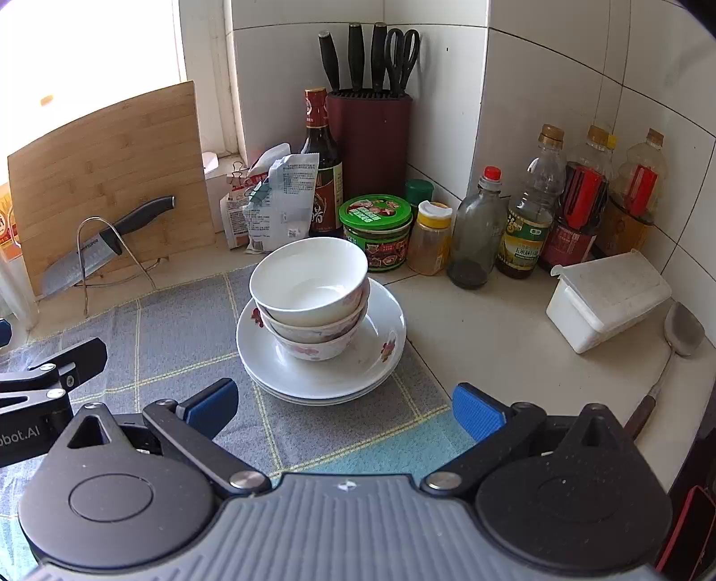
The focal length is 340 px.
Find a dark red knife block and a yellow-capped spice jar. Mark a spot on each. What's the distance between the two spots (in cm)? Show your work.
Dark red knife block: at (374, 134), depth ≈ 45.0 cm
Yellow-capped spice jar: at (432, 237), depth ≈ 43.9 cm
Gap across the image ≈ 17.8 cm
Depth gap = 45.0 - 43.9 = 1.1 cm
Straight-line distance = sqrt(gap across the image^2 + depth gap^2) = sqrt(17.8^2 + 1.1^2) = 17.8 cm
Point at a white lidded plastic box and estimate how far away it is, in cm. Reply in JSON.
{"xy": [604, 300], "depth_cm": 32.9}
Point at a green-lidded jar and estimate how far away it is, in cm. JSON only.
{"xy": [376, 215], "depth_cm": 44.6}
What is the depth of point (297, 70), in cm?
43.5
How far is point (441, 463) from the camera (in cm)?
28.1
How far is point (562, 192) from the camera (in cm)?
36.7
